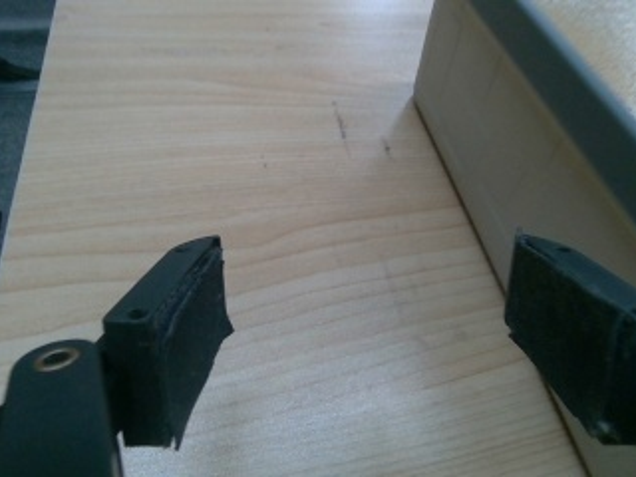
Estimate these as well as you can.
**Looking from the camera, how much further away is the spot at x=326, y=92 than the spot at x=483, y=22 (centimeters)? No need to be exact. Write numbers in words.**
Eight centimetres

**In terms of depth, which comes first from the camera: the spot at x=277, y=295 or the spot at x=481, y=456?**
The spot at x=481, y=456

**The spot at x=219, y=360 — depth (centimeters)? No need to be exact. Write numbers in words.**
Fifteen centimetres

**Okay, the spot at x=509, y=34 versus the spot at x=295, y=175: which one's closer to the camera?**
The spot at x=509, y=34

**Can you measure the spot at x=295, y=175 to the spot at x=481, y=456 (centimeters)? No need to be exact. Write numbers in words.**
Fourteen centimetres

